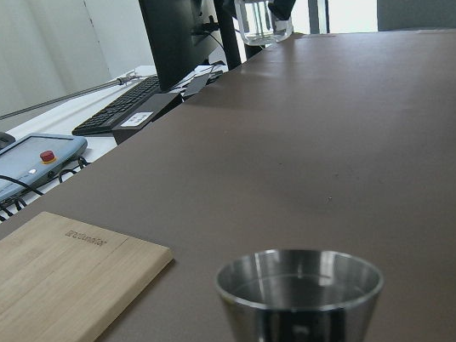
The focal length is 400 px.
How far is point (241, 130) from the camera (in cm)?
73.4
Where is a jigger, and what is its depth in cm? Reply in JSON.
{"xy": [293, 337], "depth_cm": 10.8}
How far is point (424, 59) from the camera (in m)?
0.914
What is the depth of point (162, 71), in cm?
88.6
